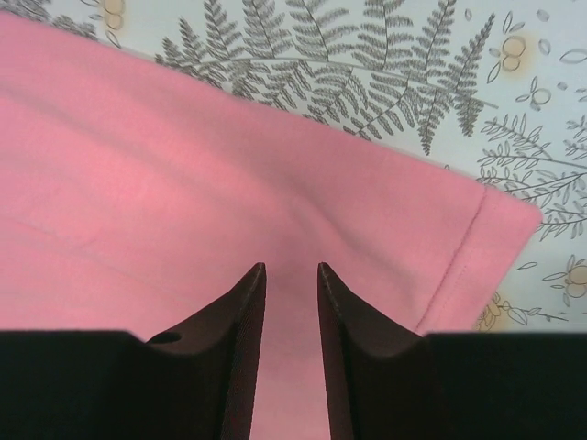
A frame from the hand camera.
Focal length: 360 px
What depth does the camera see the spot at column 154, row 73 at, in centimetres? 17.4 cm.
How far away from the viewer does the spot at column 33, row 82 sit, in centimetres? 18.3 cm.
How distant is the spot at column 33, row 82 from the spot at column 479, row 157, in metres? 0.223 m.
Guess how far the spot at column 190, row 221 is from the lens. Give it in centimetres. 19.0 cm.
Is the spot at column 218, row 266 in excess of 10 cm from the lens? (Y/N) Y.
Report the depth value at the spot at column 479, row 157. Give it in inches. 6.4 in.
